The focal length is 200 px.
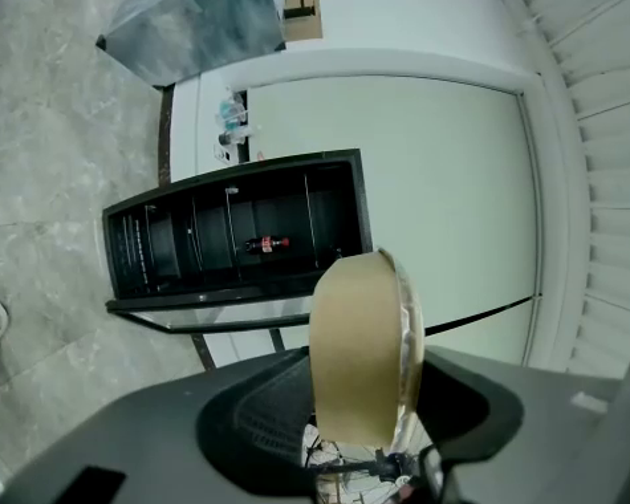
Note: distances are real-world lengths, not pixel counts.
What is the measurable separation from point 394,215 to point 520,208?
112.6 centimetres

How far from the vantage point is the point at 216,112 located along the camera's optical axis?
0.954 meters

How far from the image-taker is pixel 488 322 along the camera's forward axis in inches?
46.57

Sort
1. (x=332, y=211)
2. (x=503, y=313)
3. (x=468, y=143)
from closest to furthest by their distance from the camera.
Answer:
(x=332, y=211)
(x=468, y=143)
(x=503, y=313)

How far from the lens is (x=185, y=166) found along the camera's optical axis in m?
0.972

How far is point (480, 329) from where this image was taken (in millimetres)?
1193

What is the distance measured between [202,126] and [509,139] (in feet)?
6.936

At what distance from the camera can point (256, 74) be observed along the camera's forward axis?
98.1 centimetres

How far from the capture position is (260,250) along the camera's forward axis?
0.784 m

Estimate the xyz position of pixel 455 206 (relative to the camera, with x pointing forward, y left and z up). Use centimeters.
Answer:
(108.3, -90.6, 30.5)

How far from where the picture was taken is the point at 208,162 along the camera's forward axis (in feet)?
3.122

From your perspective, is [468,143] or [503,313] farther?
[503,313]

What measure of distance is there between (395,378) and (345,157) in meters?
0.606

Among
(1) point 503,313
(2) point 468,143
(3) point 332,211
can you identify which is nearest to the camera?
(3) point 332,211

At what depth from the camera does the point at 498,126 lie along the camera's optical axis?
966 millimetres

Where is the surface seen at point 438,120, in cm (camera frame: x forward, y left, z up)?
(101.1, -77.8, 88.8)

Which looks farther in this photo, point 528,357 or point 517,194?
point 528,357

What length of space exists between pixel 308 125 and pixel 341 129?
19.6cm

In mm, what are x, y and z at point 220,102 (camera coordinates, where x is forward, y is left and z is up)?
(961, 566, 830)

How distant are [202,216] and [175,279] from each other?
31.1 centimetres

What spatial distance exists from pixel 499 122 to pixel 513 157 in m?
0.299

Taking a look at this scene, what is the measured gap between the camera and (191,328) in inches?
38.13
